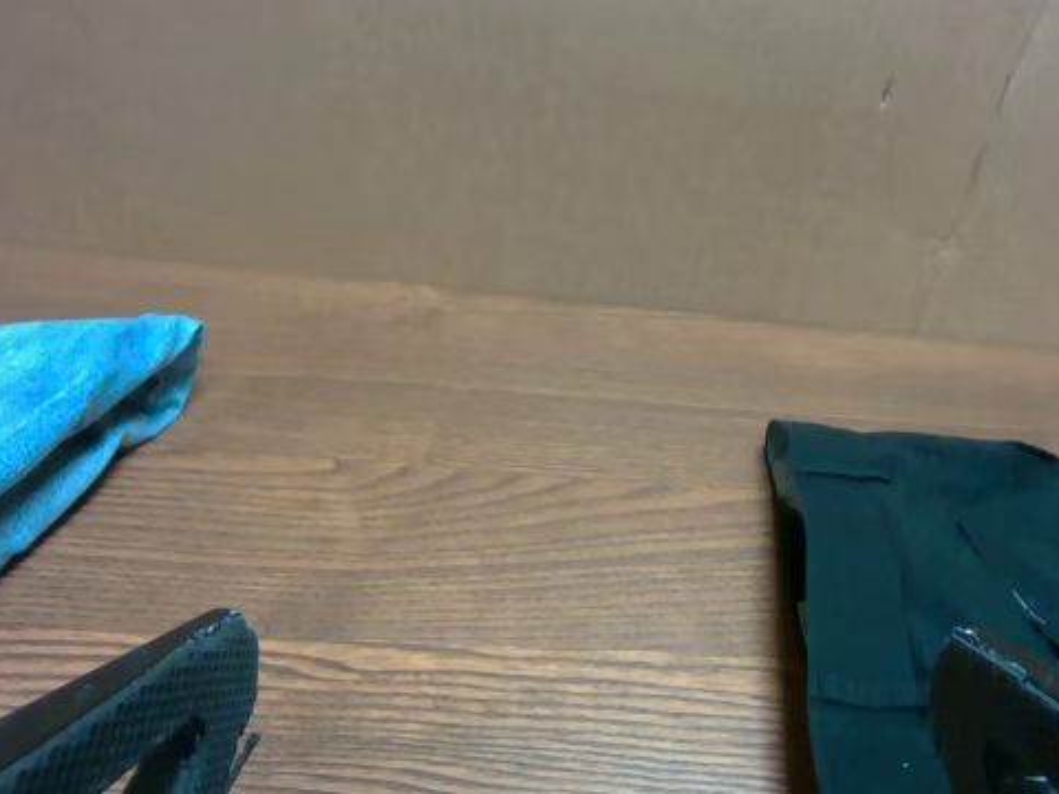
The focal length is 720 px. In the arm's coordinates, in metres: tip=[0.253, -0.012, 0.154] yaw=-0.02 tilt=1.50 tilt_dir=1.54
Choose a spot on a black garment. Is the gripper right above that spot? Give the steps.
Black garment: pixel (954, 532)
Spot straight below the gripper: below the image
Offset right in the image ~ 0.199 m
Offset up in the image ~ 0.211 m
Image right, in the arm's axes = (cos(yaw), sin(yaw)) = (cos(-0.02), sin(-0.02)) = (1.000, -0.020)
Image up, in the arm's axes = (-sin(yaw), cos(yaw)) = (0.020, 1.000)
Move = offset right * image right + offset up * image up = 0.199 * (1.000, -0.020) + 0.211 * (0.020, 1.000) = (0.203, 0.207) m
Target = tip + move = (0.253, -0.012) + (0.203, 0.207) = (0.456, 0.195) m
Length of the move = sqrt(0.203**2 + 0.207**2) = 0.290 m
Lined up (within 0.02 m)? 0.290 >= 0.02, so no
